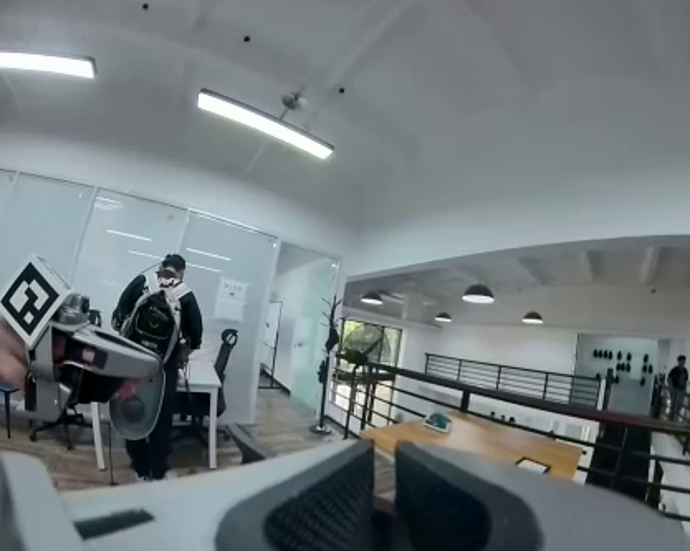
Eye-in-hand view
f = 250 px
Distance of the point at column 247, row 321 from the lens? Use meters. 2.885 m
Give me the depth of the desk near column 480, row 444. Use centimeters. 104.4 cm
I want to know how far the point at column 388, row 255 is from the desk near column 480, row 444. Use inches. 90.8 in
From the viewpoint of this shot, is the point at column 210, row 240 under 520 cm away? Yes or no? yes
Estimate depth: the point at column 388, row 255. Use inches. 118.7 in
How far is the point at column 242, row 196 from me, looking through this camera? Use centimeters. 290.8 cm
